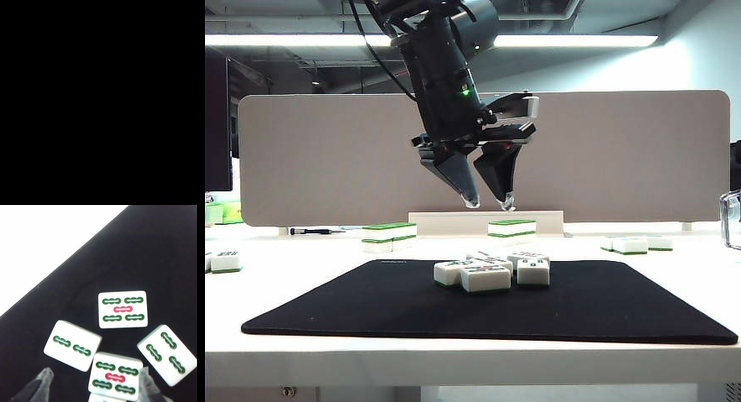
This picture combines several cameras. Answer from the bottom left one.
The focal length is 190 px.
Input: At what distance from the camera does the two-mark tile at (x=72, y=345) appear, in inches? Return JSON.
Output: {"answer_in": 6.6}
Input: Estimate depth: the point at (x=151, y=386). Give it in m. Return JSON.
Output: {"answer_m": 0.083}
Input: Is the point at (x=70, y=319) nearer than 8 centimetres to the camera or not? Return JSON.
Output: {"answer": false}
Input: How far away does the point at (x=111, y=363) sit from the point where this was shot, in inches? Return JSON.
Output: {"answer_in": 6.4}
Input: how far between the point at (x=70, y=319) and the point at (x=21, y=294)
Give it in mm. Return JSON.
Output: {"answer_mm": 61}
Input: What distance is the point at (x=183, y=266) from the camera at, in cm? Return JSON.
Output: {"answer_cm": 18.6}
